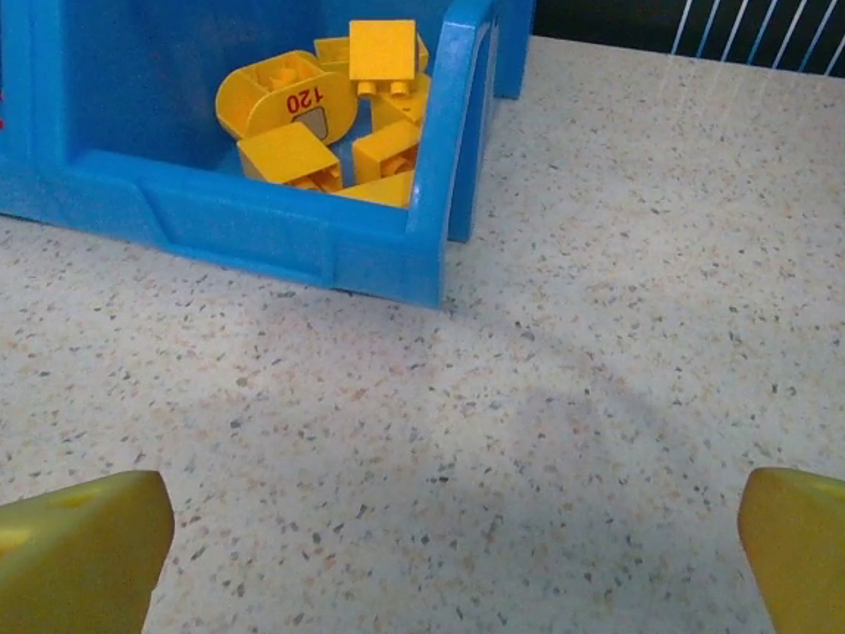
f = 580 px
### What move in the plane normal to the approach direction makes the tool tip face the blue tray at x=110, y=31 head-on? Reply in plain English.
The move is 12.7 cm left and 6.4 cm up.

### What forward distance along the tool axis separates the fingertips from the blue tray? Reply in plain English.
Roughly 16.4 cm ahead of the tips.

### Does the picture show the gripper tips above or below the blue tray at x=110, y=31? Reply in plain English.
The gripper tips appear below the blue tray at x=110, y=31 in the picture.

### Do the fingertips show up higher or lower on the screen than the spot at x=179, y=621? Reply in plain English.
The fingertips are higher in the picture.

